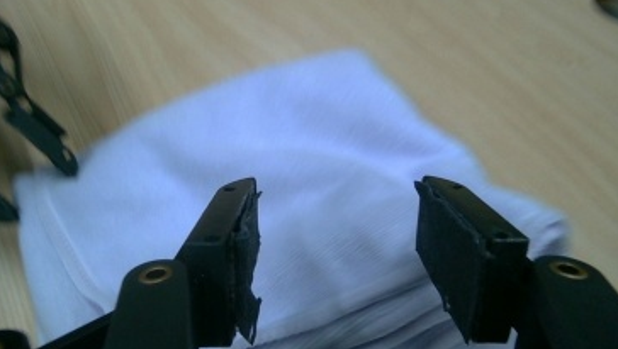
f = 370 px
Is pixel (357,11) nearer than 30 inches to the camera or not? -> Yes.
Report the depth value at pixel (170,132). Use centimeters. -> 19.6
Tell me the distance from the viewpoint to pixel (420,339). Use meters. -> 0.161
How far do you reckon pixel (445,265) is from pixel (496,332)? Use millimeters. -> 17
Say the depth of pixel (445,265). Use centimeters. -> 8.4
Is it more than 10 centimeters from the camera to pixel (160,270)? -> No.
